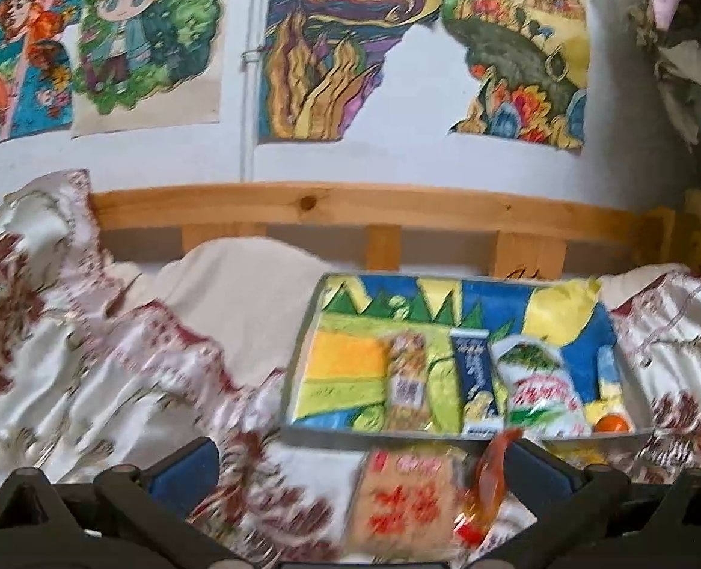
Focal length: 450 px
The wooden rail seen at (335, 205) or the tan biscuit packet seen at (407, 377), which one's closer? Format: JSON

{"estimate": "tan biscuit packet"}

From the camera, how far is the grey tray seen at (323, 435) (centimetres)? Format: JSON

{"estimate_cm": 36.3}

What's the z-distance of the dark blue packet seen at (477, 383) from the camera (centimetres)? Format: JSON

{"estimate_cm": 42.6}

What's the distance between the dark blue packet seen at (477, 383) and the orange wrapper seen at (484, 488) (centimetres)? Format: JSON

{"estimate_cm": 13.9}

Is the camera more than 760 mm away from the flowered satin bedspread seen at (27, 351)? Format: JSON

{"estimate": false}

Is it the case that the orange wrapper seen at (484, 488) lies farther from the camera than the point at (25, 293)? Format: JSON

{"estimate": false}

